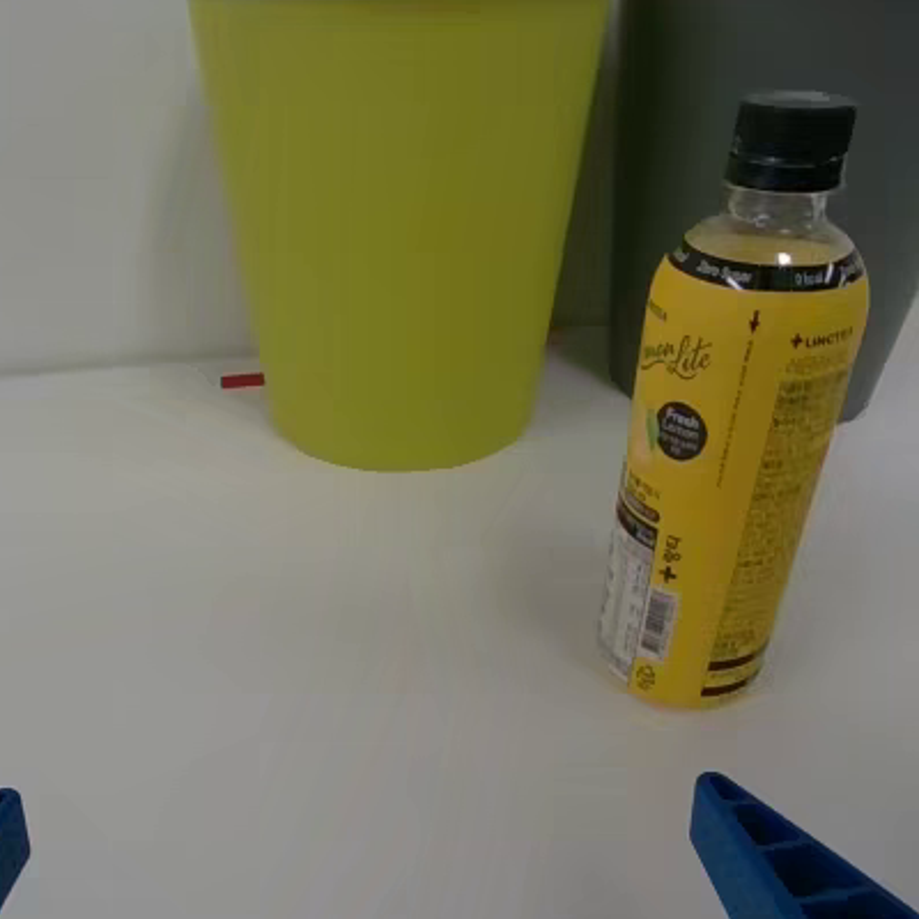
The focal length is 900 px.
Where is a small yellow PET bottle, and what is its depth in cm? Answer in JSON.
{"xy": [740, 410], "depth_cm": 26.6}
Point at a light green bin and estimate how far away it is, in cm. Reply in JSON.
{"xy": [396, 201], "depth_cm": 39.2}
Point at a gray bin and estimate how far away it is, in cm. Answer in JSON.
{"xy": [715, 53], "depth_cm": 40.6}
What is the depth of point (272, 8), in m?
0.35
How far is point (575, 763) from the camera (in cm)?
31.8
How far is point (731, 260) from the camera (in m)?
0.25
